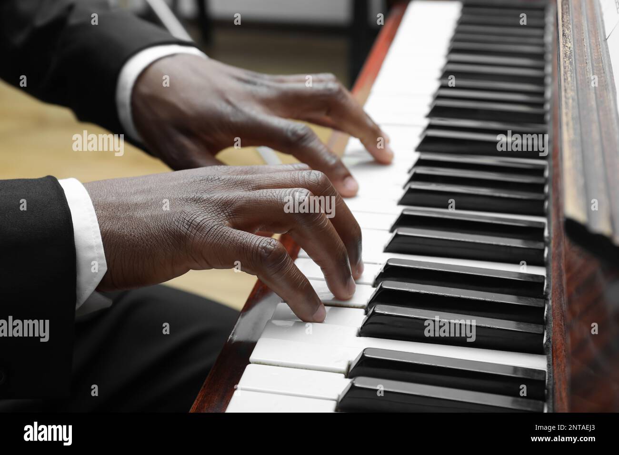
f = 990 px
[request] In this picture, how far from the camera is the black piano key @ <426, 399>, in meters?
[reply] 0.461 m
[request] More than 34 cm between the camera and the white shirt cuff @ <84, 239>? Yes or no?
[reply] yes
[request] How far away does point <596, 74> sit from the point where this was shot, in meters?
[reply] 0.531 m
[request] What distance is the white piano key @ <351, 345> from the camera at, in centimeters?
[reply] 49.7 cm
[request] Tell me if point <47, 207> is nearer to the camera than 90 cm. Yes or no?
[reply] yes
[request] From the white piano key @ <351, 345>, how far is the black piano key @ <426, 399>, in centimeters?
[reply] 5.3 cm
